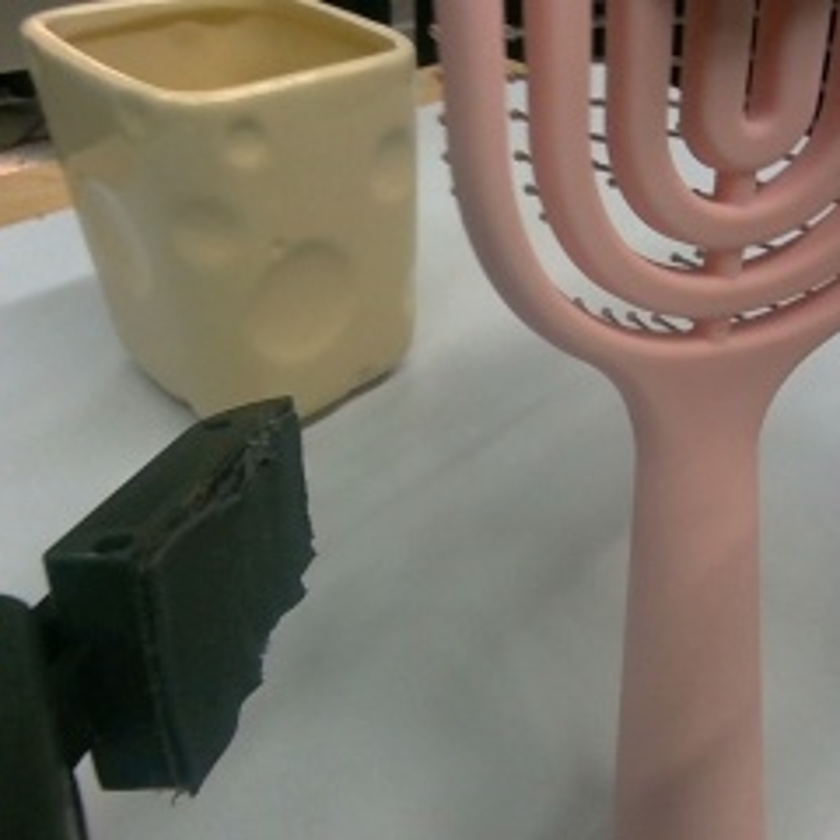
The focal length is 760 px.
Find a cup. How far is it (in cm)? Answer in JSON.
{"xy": [229, 106], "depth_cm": 17.3}
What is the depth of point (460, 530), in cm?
22.6
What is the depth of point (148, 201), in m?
0.19
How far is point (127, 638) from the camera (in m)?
0.06
